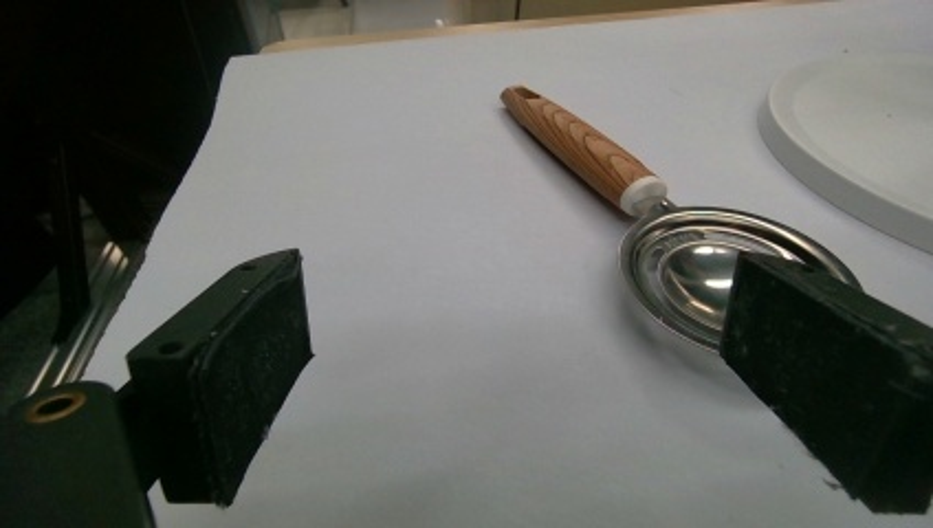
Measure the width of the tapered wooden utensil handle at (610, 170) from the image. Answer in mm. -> Approximately 19 mm.
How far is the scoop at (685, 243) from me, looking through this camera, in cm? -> Depth: 16.7 cm.
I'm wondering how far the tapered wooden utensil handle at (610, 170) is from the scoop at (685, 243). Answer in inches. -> About 1.7 in, straight-line.
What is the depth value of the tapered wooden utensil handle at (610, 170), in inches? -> Roughly 7.6 in.
